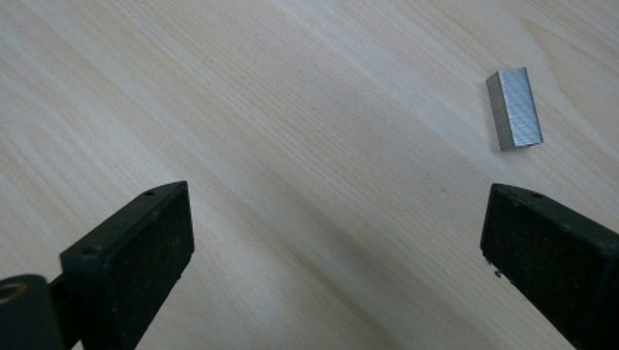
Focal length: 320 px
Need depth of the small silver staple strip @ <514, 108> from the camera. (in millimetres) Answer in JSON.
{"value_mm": 132}

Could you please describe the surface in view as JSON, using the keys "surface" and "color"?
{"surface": "wood-grain surface", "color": "light beige"}

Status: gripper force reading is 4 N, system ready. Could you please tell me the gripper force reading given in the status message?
The gripper force reading is 4 N.

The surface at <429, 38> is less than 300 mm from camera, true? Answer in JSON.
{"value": true}

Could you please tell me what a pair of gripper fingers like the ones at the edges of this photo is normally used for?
They are normally used for grasping and holding objects.

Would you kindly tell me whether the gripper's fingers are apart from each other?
Yes, they are apart.

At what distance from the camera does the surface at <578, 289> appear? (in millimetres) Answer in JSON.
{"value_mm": 63}

